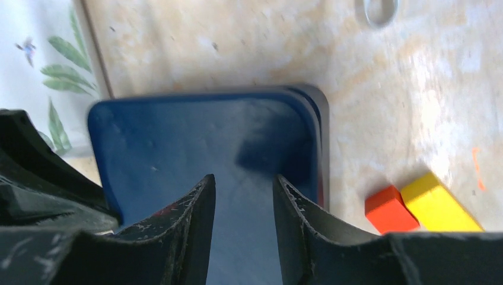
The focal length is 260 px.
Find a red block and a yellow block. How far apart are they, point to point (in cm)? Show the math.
Red block: at (388, 215), depth ≈ 17.7 cm
Yellow block: at (435, 208), depth ≈ 16.4 cm
Difference across the image ≈ 2.5 cm
Depth difference = 17.7 − 16.4 = 1.3 cm
Distance = √(difference across the image² + depth difference²) = √(2.5² + 1.3²) = 2.8 cm
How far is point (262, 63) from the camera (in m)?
0.21
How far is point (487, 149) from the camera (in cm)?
16.6
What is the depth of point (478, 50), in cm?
15.5
